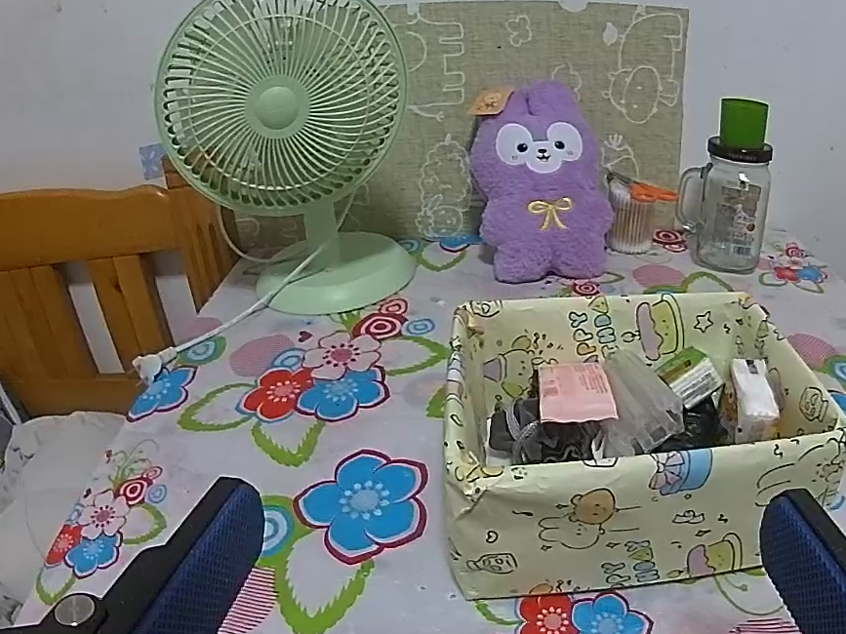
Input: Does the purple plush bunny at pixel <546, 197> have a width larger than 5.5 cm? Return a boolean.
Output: true
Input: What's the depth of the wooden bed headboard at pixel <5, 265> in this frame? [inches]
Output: Looks like 25.7 in.
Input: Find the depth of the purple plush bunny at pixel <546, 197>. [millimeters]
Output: Looks like 599 mm.
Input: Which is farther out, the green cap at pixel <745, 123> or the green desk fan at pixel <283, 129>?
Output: The green cap.
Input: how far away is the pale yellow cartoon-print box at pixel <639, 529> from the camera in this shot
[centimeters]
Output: Approximately 26.1 cm.
